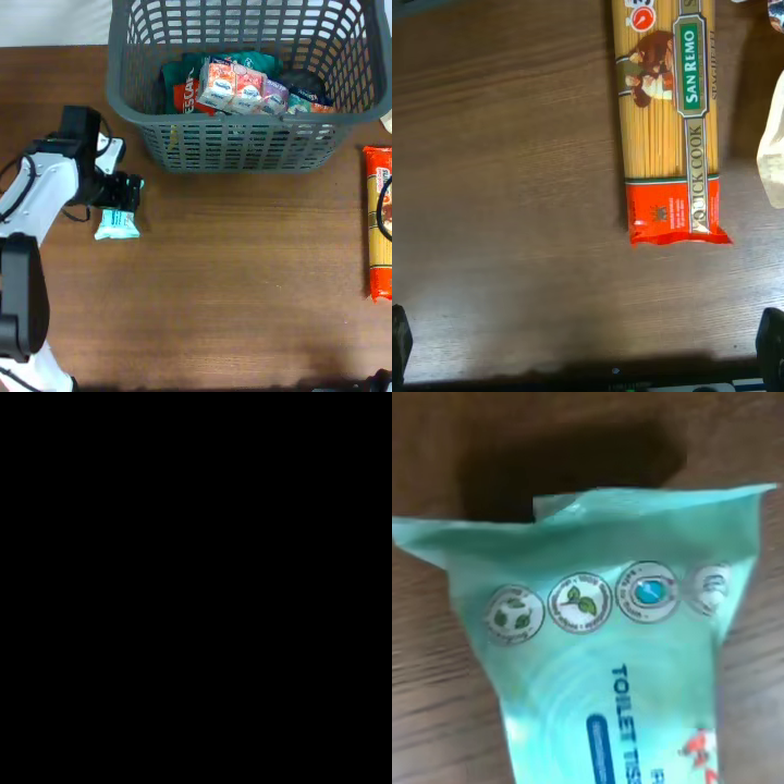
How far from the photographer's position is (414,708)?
0.129 meters

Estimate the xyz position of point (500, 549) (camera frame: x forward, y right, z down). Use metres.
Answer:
(0.093, -0.019, -0.008)

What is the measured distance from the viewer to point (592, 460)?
4.51 inches

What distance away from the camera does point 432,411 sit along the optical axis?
0.108 metres

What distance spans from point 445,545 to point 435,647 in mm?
43

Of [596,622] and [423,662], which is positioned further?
[423,662]

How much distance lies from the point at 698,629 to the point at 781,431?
0.063 m

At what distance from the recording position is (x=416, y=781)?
13.6 cm

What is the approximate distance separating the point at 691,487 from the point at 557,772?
0.082 m

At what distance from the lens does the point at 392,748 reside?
0.432ft

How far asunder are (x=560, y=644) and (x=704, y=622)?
0.033m

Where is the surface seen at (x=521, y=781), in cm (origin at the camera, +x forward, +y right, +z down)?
(10.2, -1.6, 4.6)

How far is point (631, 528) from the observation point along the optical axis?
9.6cm

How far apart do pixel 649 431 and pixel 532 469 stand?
0.033 meters

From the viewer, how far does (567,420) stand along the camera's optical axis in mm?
111

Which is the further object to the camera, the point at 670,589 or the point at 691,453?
the point at 691,453

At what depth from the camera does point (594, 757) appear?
0.335 ft

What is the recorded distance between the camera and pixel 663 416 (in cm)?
11.3

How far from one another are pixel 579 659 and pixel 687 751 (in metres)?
0.035

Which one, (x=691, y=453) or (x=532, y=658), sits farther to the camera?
(x=691, y=453)

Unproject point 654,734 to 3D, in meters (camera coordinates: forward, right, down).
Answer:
(0.102, 0.016, 0.035)
